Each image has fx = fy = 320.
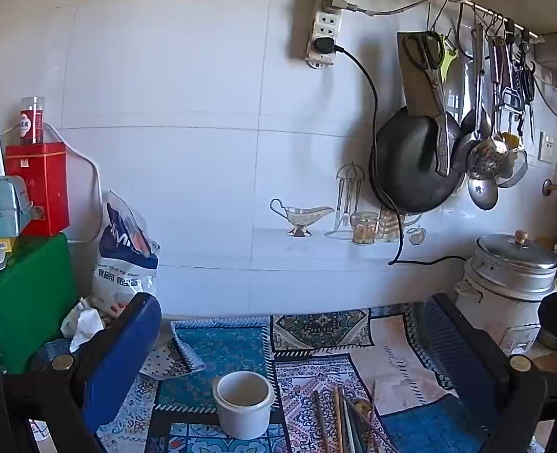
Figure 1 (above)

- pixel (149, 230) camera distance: 63.3 centimeters.
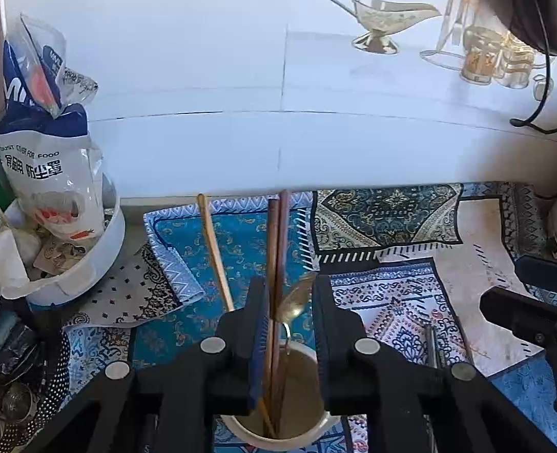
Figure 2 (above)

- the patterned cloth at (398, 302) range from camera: 37.0 centimeters.
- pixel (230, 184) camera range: 41.7 centimeters.
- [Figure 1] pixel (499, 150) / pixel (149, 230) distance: 78.2 centimeters.
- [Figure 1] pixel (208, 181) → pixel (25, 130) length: 42.1 centimeters.
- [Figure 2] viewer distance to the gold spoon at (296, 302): 22.2 centimeters.
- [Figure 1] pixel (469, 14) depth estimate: 50.4 centimeters.
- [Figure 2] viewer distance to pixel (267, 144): 37.6 centimeters.
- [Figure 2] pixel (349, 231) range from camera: 45.4 centimeters.
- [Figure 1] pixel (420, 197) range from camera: 60.0 centimeters.
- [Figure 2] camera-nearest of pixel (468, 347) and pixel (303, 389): Pixel (303, 389).
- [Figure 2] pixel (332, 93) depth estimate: 33.0 centimeters.
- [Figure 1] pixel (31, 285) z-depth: 43.1 centimeters.
